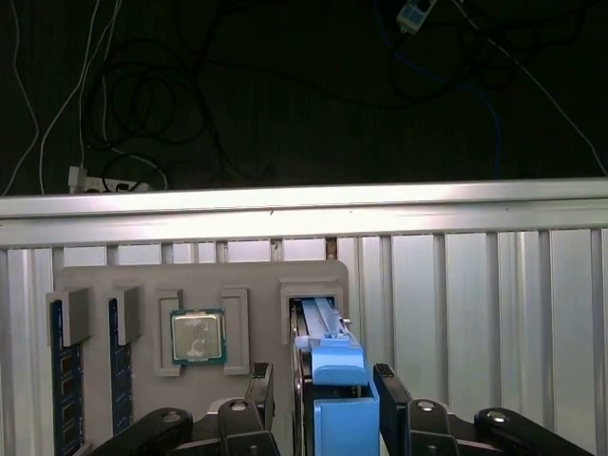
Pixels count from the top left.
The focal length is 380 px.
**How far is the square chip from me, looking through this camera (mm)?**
approximately 254 mm

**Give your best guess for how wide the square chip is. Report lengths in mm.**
approximately 34 mm

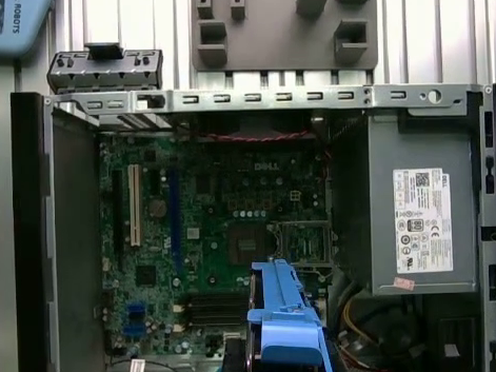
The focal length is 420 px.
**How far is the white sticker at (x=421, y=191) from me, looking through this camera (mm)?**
approximately 311 mm

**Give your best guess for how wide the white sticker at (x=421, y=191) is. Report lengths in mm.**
approximately 43 mm

